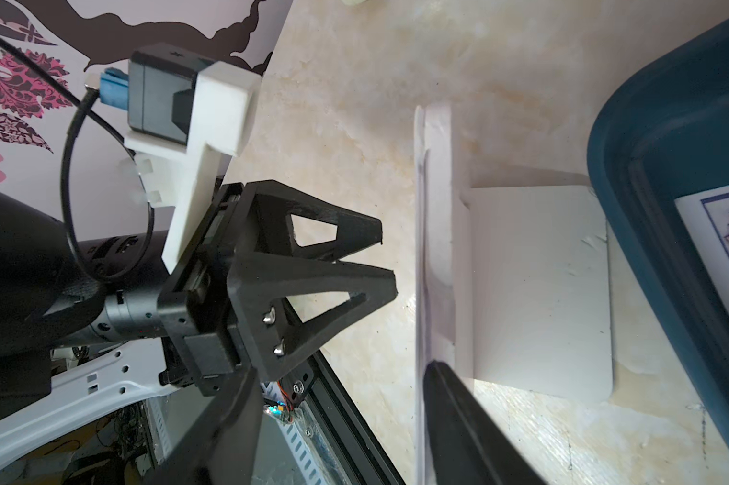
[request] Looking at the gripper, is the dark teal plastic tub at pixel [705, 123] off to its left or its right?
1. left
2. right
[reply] 2
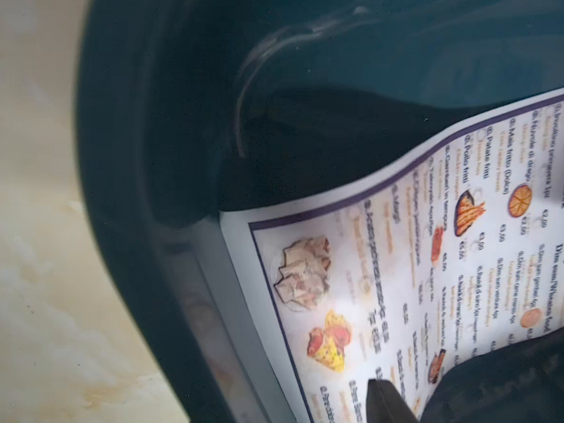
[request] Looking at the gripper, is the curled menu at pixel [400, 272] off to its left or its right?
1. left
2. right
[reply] 2
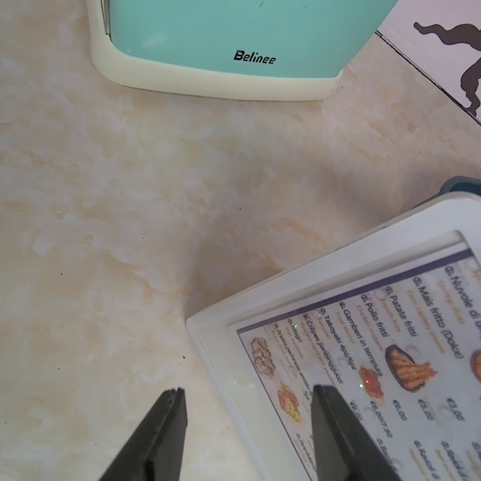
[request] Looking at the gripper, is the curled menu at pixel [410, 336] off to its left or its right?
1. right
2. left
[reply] 1
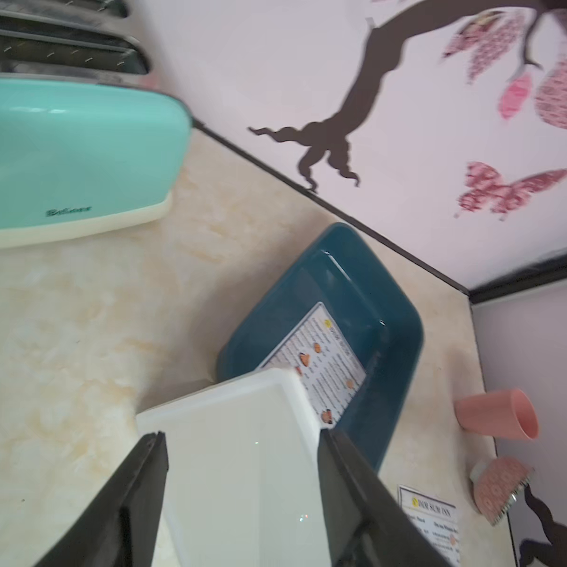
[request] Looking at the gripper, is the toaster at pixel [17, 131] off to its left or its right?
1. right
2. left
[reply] 2
